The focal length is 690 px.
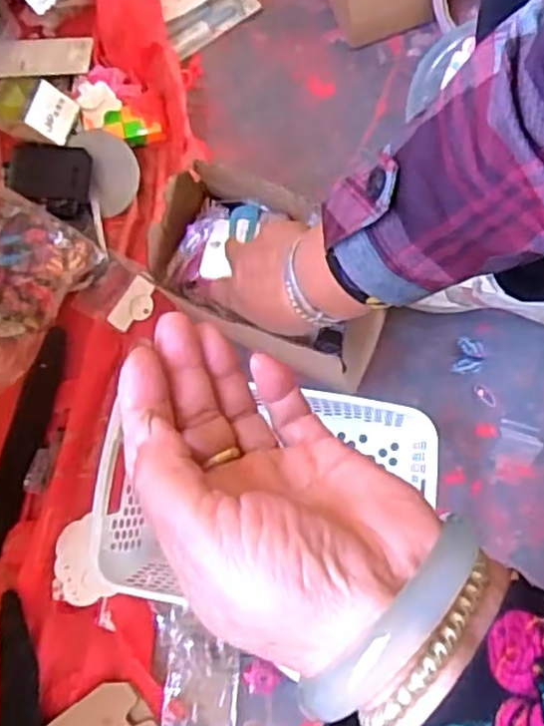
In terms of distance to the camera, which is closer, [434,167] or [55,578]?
[434,167]

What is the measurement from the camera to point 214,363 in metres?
0.274

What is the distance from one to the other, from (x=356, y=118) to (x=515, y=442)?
16.12 inches

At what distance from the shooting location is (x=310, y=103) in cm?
79.6

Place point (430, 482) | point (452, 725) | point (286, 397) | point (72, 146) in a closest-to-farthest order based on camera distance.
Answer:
1. point (452, 725)
2. point (286, 397)
3. point (430, 482)
4. point (72, 146)

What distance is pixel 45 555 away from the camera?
2.378ft

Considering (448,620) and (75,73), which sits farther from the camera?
(75,73)

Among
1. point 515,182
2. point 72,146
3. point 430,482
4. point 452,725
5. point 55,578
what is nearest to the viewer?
point 452,725

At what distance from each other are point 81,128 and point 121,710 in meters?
0.606

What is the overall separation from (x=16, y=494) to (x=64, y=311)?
193 millimetres

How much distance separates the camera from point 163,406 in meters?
0.258

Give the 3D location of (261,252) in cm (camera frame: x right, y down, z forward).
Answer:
(-0.5, -7.8, 49.4)

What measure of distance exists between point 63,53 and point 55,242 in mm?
254

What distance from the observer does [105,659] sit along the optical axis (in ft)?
2.321

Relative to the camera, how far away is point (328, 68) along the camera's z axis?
2.627ft

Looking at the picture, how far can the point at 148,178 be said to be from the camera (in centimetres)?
79.6

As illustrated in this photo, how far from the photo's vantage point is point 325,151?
78.7cm

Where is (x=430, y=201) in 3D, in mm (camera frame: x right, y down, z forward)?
(81, -82, 341)

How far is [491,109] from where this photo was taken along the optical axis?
29.1 centimetres

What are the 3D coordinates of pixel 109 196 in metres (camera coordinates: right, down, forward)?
(-0.175, -0.183, 0.789)

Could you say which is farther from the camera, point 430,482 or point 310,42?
point 310,42

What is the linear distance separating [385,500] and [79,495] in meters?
0.575

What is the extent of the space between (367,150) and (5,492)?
20.94 inches
